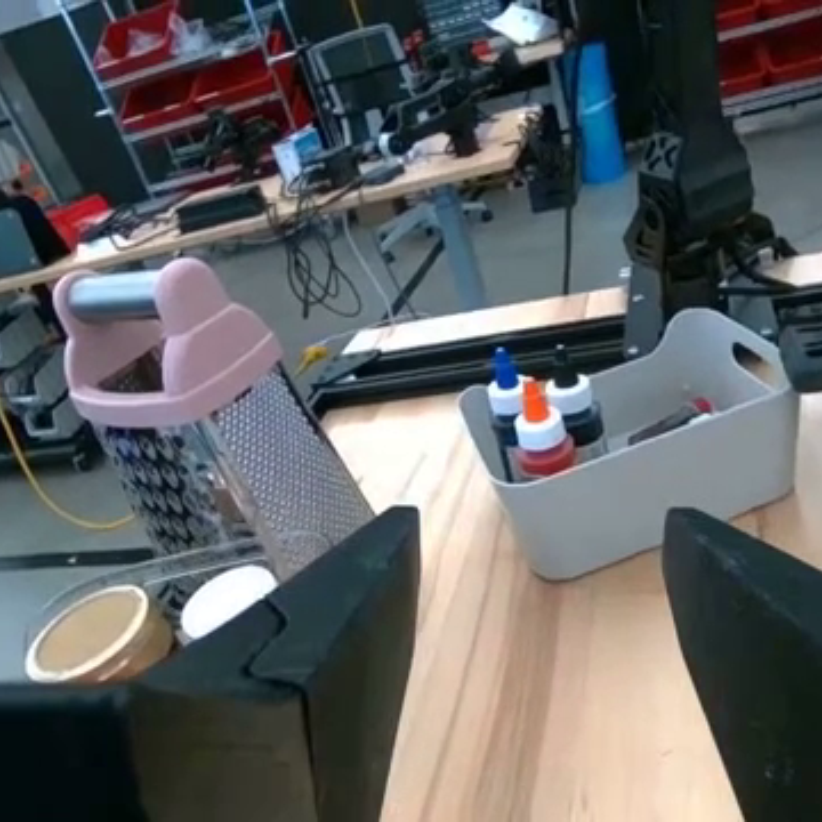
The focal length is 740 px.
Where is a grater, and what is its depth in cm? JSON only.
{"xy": [227, 460], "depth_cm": 37.6}
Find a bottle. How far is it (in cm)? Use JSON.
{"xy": [546, 444], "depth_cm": 41.5}
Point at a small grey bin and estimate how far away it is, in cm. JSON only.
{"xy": [587, 514], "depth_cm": 41.6}
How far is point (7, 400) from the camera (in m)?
2.654
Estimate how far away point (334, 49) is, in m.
3.612
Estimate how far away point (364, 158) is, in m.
2.149
